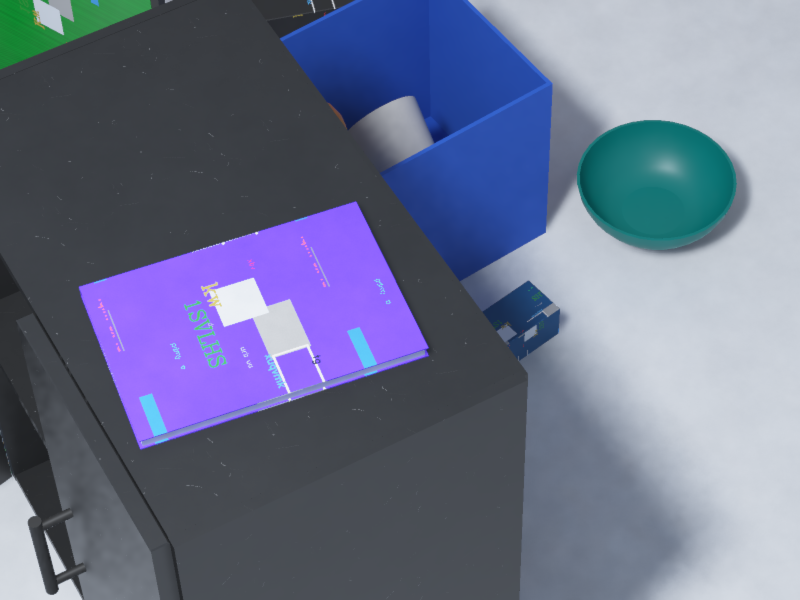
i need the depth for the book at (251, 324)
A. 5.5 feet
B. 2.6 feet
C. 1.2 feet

A

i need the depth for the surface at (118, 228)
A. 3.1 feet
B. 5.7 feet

B

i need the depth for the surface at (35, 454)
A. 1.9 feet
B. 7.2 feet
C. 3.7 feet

B

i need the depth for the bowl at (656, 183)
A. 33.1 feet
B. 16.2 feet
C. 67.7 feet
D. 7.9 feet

D

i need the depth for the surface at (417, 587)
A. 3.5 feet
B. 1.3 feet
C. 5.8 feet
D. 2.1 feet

C

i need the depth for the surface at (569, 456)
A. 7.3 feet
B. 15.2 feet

A

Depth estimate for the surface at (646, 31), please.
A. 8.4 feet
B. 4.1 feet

A

